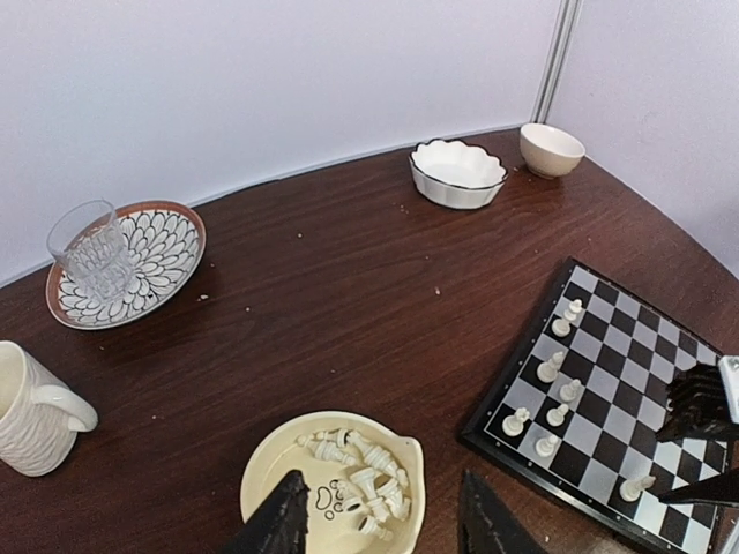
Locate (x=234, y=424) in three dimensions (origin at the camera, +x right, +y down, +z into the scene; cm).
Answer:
(-12.3, 11.5, 30.1)

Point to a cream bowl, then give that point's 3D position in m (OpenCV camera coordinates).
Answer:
[265, 462], at (-0.084, 0.127, 0.257)

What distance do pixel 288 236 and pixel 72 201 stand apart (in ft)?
1.025

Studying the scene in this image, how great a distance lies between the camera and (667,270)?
1.557 feet

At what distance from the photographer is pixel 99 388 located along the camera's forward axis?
303mm

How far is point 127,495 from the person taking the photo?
24.2 cm

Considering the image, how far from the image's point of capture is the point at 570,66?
686 millimetres

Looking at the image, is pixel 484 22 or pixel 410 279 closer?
pixel 410 279

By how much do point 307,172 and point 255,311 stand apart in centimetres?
26.8

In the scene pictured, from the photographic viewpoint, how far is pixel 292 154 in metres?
0.563

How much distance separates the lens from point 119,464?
25.9 cm

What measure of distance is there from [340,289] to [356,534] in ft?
0.805

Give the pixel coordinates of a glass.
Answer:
(90, 248)

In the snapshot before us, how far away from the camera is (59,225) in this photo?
1.030 ft

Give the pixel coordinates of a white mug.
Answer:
(28, 410)

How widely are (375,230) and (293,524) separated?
42.1cm

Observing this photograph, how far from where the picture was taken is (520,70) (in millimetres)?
685

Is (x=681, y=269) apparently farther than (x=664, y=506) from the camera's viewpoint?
Yes

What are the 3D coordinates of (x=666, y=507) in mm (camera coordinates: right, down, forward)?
(252, 192, 240)

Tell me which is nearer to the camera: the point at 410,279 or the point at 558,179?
the point at 410,279
